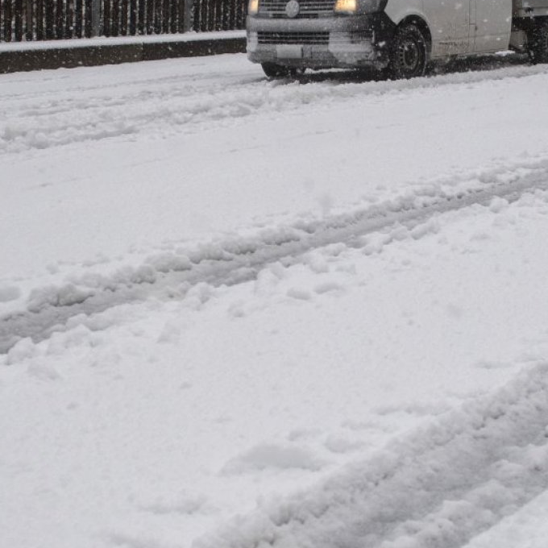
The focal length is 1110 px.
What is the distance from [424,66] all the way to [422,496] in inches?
427

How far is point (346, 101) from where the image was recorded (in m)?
11.0

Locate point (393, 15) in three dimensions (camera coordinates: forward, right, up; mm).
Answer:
(12557, 1351, 2911)

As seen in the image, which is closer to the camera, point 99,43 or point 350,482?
point 350,482

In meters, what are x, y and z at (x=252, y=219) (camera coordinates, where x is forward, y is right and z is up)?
(6.00, -0.11, 0.29)

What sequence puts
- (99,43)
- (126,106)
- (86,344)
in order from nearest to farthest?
(86,344)
(126,106)
(99,43)

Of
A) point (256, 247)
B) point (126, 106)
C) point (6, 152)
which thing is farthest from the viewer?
point (126, 106)

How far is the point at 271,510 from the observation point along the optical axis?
110 inches

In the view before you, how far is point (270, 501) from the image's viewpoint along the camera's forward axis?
2.83 meters

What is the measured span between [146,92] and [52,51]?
168 inches

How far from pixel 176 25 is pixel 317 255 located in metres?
14.6

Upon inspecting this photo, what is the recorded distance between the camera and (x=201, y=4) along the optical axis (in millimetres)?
19623

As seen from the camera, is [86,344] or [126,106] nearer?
[86,344]

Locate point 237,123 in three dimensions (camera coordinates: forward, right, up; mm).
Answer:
(9498, -311, 1280)

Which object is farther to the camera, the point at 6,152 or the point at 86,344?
the point at 6,152

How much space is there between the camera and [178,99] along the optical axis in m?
10.9

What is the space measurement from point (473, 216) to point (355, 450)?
3.24 metres

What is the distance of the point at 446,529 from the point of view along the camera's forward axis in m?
2.74

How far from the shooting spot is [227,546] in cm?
262

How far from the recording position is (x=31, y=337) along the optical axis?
418 cm

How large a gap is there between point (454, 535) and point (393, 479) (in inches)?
12.7

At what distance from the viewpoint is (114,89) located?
12014mm

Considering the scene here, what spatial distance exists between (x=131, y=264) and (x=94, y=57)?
1148 centimetres
